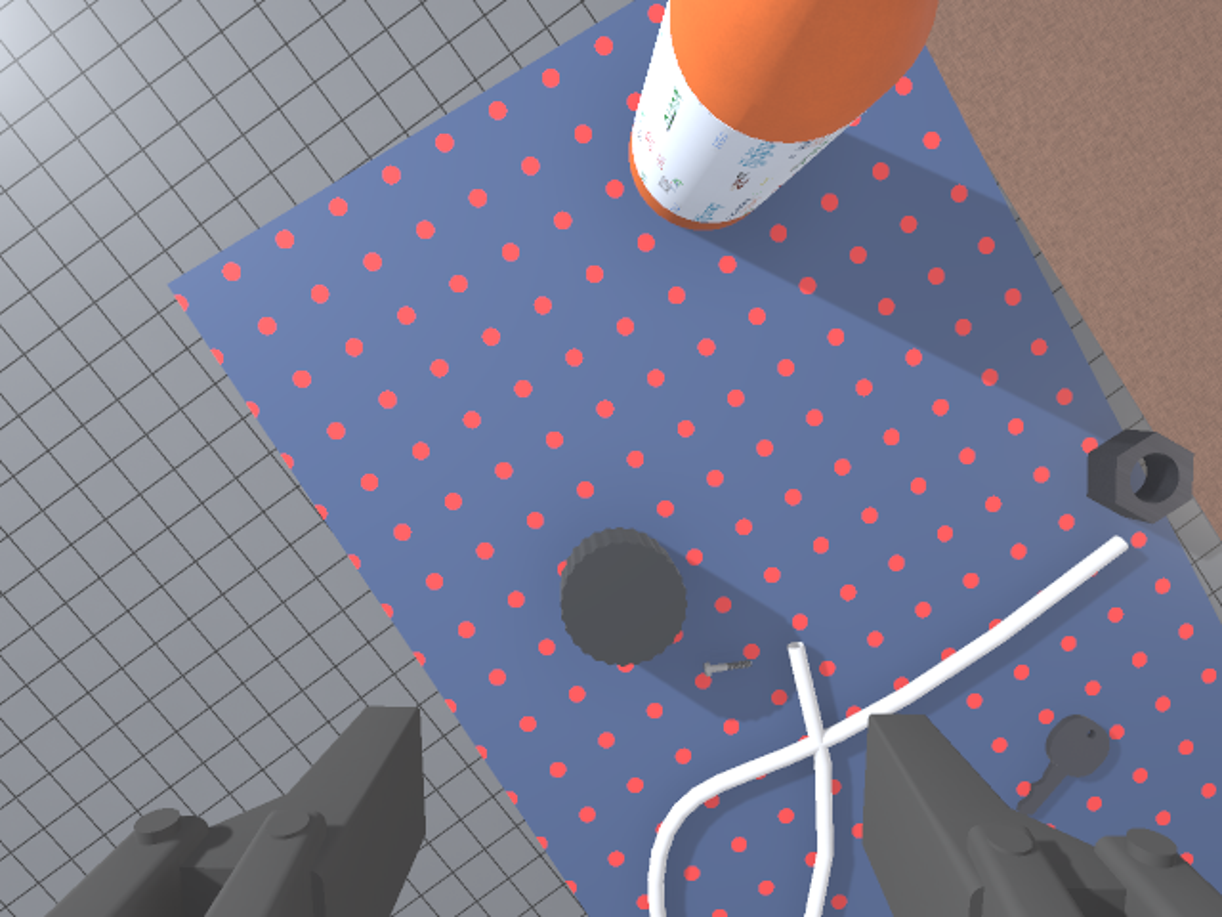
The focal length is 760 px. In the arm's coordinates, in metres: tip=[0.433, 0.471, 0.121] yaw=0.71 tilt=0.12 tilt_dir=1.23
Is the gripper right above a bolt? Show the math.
Bolt: pixel (726, 667)
Where the gripper would land: (595, 550)
Offset right in the picture ≈ 0.055 m
Offset up in the picture ≈ -0.056 m
Picture right, in the arm's axes = (cos(yaw), sin(yaw)) = (cos(0.71), sin(0.71)) = (0.758, 0.652)
Picture up, in the arm's axes = (-sin(yaw), cos(yaw)) = (-0.652, 0.758)
Move = offset right × picture right + offset up × picture up = 0.055 × (0.758, 0.652) + (-0.056) × (-0.652, 0.758) = (0.078, -0.007) m
Goal = tip + move = (0.433, 0.471) + (0.078, -0.007) = (0.511, 0.464) m
Length of the move = √(0.078² + (-0.007)²) = 0.078 m
Lined up (within 0.02 m)? 0.078 ≥ 0.02, so no
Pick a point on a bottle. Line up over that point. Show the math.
Bottle: pixel (758, 96)
Where the gripper would land: (595, 550)
Offset right in the picture ≈ 0.032 m
Offset up in the picture ≈ 0.124 m
Picture right, in the arm's axes = (cos(yaw), sin(yaw)) = (cos(0.71), sin(0.71)) = (0.758, 0.652)
Picture up, in the arm's axes = (-sin(yaw), cos(yaw)) = (-0.652, 0.758)
Move = offset right × picture right + offset up × picture up = 0.032 × (0.758, 0.652) + 0.124 × (-0.652, 0.758) = (-0.057, 0.115) m
Goal = tip + move = (0.433, 0.471) + (-0.057, 0.115) = (0.376, 0.586) m
Length of the move = √((-0.057)² + 0.115²) = 0.128 m
Lined up before the move (within 0.02 m)? 0.128 ≥ 0.02, so no
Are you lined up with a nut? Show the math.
Nut: pixel (1159, 476)
Where the gripper would land: (595, 550)
Offset right in the picture ≈ 0.233 m
Offset up in the picture ≈ 0.021 m
Picture right, in the arm's axes = (cos(yaw), sin(yaw)) = (cos(0.71), sin(0.71)) = (0.758, 0.652)
Picture up, in the arm's axes = (-sin(yaw), cos(yaw)) = (-0.652, 0.758)
Move = offset right × picture right + offset up × picture up = 0.233 × (0.758, 0.652) + 0.021 × (-0.652, 0.758) = (0.163, 0.168) m
Goal = tip + move = (0.433, 0.471) + (0.163, 0.168) = (0.596, 0.639) m
Length of the move = √(0.163² + 0.168²) = 0.234 m
Lined up (within 0.02 m)? 0.234 ≥ 0.02, so no
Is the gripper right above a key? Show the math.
Key: pixel (1068, 757)
Where the gripper would land: (595, 550)
Offset right in the picture ≈ 0.204 m
Offset up in the picture ≈ -0.100 m
Picture right, in the arm's axes = (cos(yaw), sin(yaw)) = (cos(0.71), sin(0.71)) = (0.758, 0.652)
Picture up, in the arm's axes = (-sin(yaw), cos(yaw)) = (-0.652, 0.758)
Move = offset right × picture right + offset up × picture up = 0.204 × (0.758, 0.652) + (-0.100) × (-0.652, 0.758) = (0.220, 0.057) m
Goal = tip + move = (0.433, 0.471) + (0.220, 0.057) = (0.653, 0.528) m
Length of the move = √(0.220² + 0.057²) = 0.227 m
Lined up (within 0.02 m)? 0.227 ≥ 0.02, so no
